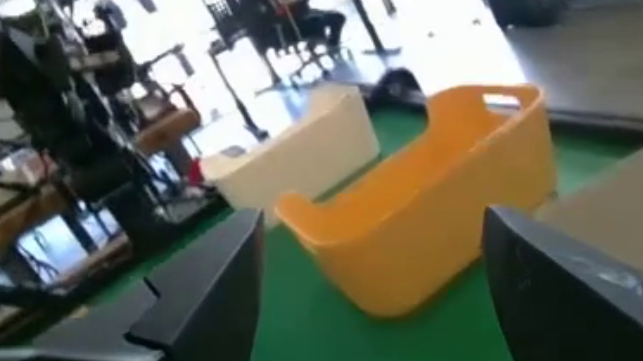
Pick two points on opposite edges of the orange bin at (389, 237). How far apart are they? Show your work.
Physical size ≈ 18.3 cm
Edge pixels: (322, 269), (547, 121)
Size in pixels = sqrt((547 - 322)^2 + (269 - 121)^2) = 269 px
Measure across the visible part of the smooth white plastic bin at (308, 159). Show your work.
Physical size ≈ 17.9 cm
Edge pixels: (226, 199), (368, 112)
Size in pixels = sqrt((368 - 226)^2 + (199 - 112)^2) = 167 px
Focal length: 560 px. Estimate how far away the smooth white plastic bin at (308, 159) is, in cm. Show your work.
Depth = focal length * physical size / size in pixels = 560 * 17.9 / 167 = 60.0 cm
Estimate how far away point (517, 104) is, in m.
0.46
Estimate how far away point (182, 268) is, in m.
0.08
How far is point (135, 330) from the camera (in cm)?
6.2
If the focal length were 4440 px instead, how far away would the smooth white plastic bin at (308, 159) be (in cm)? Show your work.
Depth = focal length * physical size / size in pixels = 4440 * 17.9 / 167 = 475.9 cm
